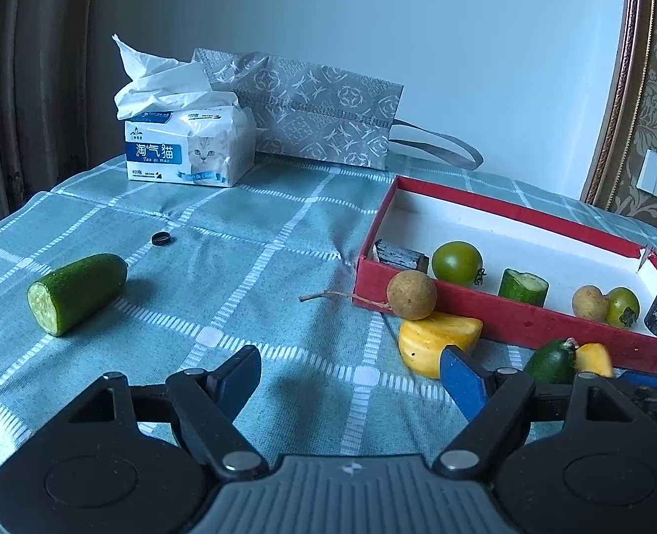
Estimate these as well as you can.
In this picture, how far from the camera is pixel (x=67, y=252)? about 23.8 cm
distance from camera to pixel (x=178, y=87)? about 33.3 cm
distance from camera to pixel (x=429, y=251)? about 30.2 cm
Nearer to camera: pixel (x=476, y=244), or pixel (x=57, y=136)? pixel (x=476, y=244)
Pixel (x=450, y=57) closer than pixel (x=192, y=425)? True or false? false
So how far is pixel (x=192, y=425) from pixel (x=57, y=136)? about 95.2 cm
